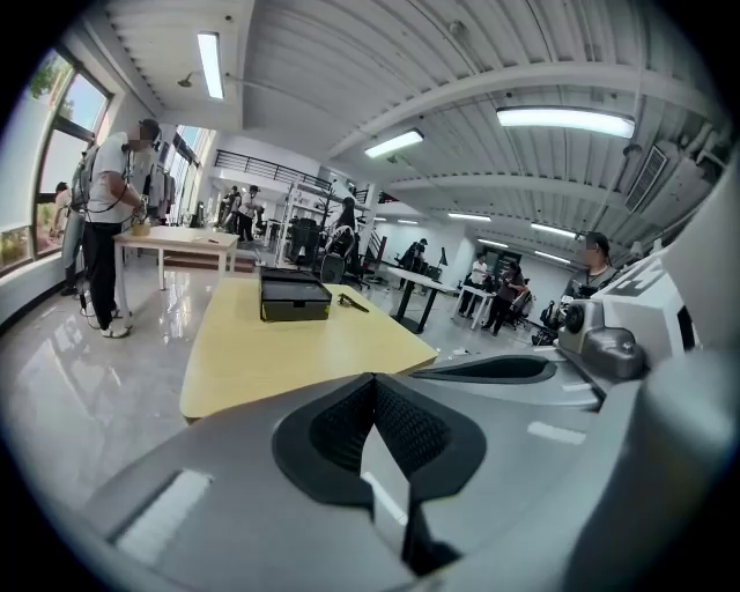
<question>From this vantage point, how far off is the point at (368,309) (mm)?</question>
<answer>It's roughly 1881 millimeters from the lens.</answer>
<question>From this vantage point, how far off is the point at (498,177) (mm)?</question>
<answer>It's roughly 6518 millimeters from the lens.</answer>
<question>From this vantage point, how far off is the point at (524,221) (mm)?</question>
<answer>It's roughly 9867 millimeters from the lens.</answer>
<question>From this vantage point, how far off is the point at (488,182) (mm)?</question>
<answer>It's roughly 7026 millimeters from the lens.</answer>
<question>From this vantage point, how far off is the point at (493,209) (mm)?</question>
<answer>It's roughly 10813 millimeters from the lens.</answer>
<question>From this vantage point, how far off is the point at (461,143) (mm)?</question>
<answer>It's roughly 5465 millimeters from the lens.</answer>
